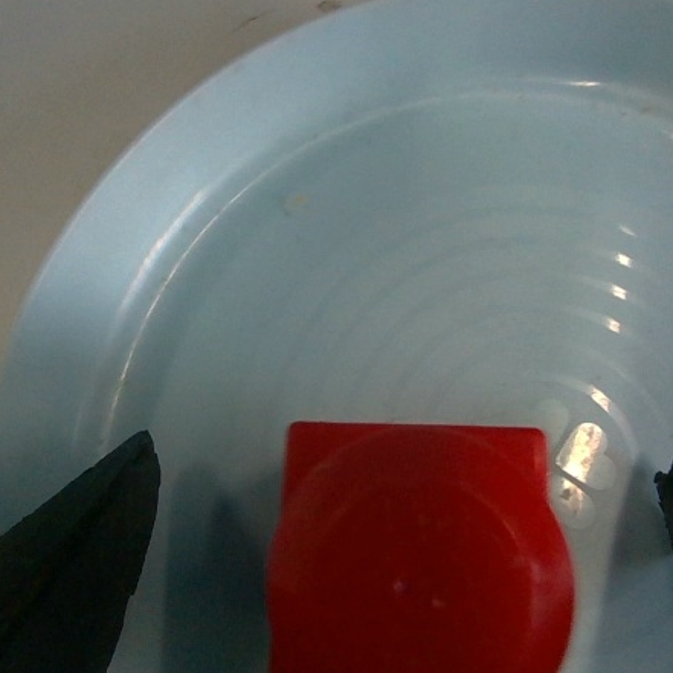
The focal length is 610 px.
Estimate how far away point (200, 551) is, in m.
0.104
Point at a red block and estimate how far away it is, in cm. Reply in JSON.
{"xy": [420, 547], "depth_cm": 6.6}
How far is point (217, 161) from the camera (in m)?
0.122
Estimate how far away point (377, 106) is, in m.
0.133
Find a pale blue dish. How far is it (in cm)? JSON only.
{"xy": [133, 292], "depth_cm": 11.5}
